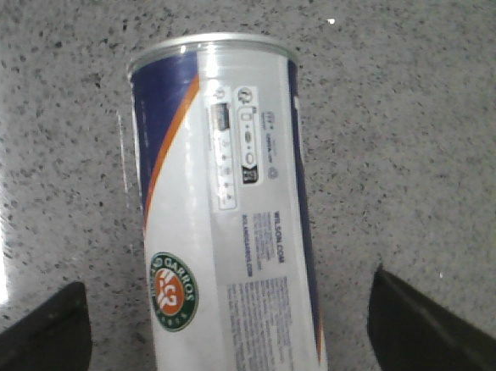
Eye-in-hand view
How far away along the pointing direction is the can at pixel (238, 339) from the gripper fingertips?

About 0.023 metres.

